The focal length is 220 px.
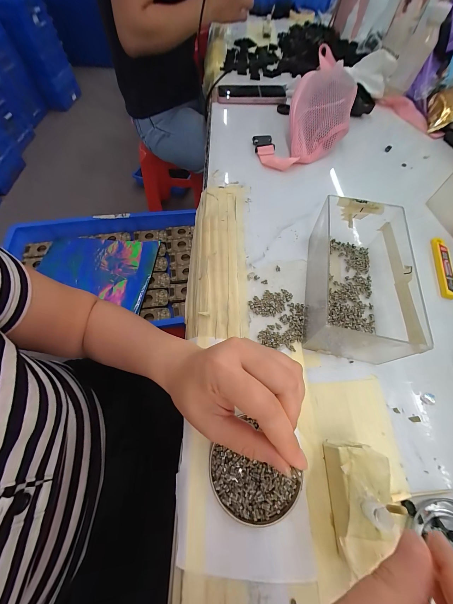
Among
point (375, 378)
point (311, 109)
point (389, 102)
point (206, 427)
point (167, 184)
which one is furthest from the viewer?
point (167, 184)

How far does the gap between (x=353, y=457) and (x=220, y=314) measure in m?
0.176

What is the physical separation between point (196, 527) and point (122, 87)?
1.156m

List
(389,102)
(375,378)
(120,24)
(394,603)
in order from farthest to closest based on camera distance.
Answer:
1. (120,24)
2. (389,102)
3. (375,378)
4. (394,603)

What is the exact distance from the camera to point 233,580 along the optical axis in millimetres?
169

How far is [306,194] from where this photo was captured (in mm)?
468

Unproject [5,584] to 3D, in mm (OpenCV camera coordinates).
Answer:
(-149, 190, 151)

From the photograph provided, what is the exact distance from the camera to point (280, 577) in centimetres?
17.0

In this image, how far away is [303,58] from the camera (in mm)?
636

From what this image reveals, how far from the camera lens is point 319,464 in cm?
20.4

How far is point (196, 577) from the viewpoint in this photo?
16.9cm

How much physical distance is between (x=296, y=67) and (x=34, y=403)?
0.938m

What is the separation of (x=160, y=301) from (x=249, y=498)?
1.565 feet

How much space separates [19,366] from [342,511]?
279 millimetres

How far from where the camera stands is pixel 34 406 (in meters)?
0.189

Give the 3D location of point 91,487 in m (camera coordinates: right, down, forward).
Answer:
(-0.154, 0.212, 0.256)

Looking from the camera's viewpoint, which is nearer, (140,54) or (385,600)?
(385,600)

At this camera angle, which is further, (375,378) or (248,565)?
(375,378)

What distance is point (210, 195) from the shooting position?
0.374 metres

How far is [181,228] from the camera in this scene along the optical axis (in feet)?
2.330

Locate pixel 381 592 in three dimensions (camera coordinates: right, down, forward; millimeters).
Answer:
(72, 135, 105)

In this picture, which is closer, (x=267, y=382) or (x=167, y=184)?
(x=267, y=382)

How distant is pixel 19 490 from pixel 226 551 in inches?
6.49
